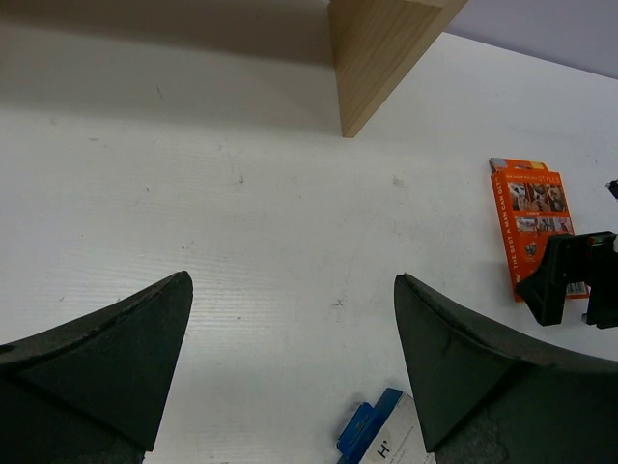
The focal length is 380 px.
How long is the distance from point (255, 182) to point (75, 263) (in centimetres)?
19.1

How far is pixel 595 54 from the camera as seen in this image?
62.4 centimetres

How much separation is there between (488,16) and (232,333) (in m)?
0.569

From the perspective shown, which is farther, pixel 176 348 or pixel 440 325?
pixel 176 348

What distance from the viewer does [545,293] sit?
15.53 inches

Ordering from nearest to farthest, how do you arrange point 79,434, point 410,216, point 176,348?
point 79,434, point 176,348, point 410,216

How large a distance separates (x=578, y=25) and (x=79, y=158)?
0.707 meters

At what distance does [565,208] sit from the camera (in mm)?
511

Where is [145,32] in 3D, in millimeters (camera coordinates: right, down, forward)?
(-183, -230, 425)

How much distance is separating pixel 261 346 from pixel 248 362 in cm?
1.9

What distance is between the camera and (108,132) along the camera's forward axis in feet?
1.263

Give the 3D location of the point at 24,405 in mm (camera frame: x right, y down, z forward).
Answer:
(-46, 28, 62)

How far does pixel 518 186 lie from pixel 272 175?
325mm

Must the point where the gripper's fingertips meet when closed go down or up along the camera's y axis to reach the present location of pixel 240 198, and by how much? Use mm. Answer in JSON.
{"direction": "up", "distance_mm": 58}

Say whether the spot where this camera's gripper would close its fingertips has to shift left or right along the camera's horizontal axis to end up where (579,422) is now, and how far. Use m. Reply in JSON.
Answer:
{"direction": "right", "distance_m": 0.044}

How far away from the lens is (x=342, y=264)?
423 millimetres

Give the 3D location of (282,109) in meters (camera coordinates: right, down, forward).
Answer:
(-0.029, -0.150, 0.451)

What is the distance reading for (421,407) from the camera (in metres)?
0.115

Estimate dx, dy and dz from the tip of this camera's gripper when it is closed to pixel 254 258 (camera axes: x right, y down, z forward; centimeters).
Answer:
(-5.0, 0.6, 24.7)

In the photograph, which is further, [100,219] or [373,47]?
[373,47]

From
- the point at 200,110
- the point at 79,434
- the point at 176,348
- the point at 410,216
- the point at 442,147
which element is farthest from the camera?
the point at 442,147

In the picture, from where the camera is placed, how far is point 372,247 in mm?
439

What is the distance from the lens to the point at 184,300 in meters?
0.143

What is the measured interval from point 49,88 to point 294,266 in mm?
308

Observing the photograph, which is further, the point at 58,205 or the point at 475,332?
the point at 58,205

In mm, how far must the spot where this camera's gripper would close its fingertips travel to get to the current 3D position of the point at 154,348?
57

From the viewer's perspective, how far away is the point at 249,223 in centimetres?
40.4
